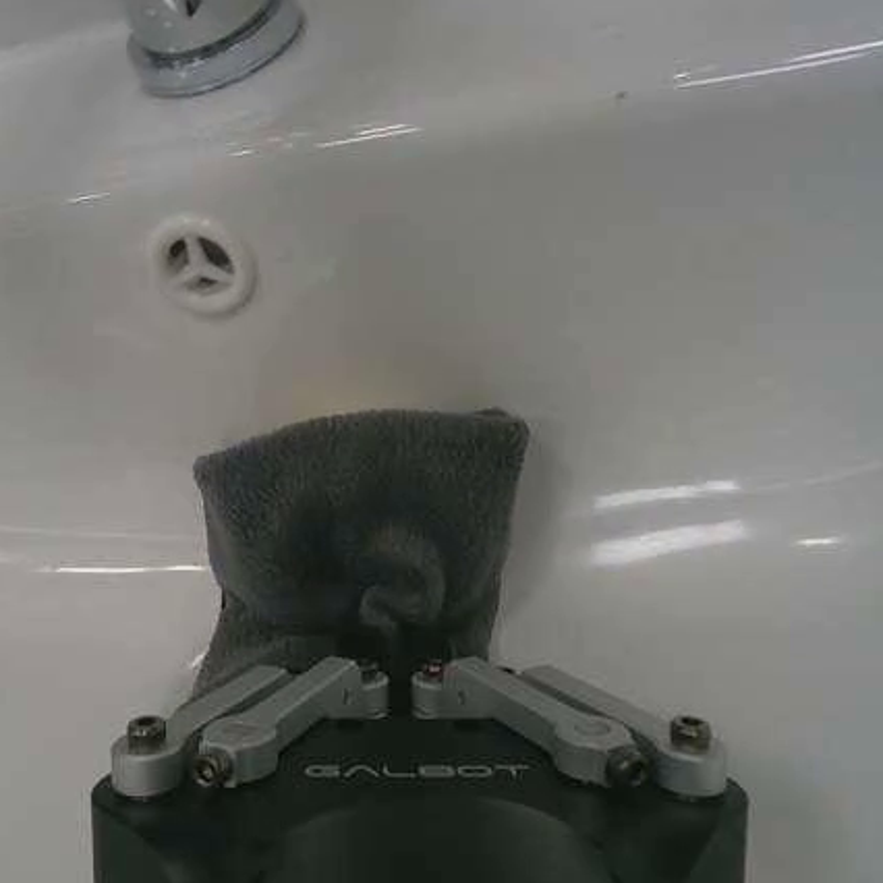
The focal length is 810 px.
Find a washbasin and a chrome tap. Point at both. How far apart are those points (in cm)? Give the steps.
Washbasin: at (678, 212), depth ~ 17.0 cm
Chrome tap: at (214, 19), depth ~ 20.4 cm
Difference across the image ~ 12.0 cm
Depth difference = 20.4 - 17.0 = 3.4 cm
Straight-line distance = sqrt(difference across the image**2 + depth difference**2) = sqrt(12.0**2 + 3.4**2) = 12.5 cm
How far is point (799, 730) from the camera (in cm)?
19.3
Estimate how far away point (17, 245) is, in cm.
21.4
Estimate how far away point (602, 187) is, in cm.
16.8
